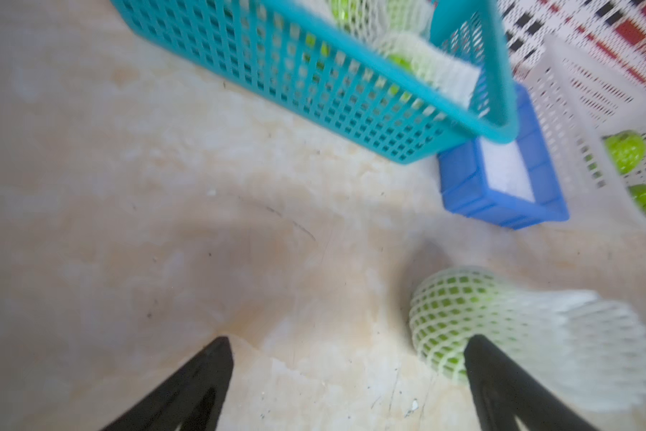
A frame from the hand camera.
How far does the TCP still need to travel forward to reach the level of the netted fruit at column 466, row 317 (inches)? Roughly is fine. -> 2
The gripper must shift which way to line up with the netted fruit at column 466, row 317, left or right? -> right
